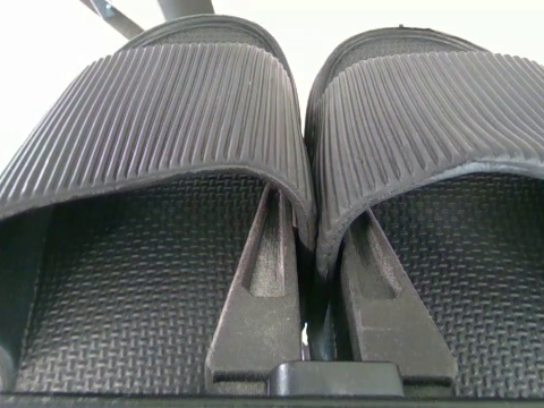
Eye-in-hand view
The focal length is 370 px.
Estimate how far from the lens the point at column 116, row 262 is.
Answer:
The camera is 110 mm from the point at column 116, row 262.
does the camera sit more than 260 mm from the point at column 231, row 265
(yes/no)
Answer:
no
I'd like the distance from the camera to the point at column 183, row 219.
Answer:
The depth is 116 mm.
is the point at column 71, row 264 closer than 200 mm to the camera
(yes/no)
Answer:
yes
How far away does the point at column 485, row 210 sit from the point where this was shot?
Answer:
It's 119 mm away.
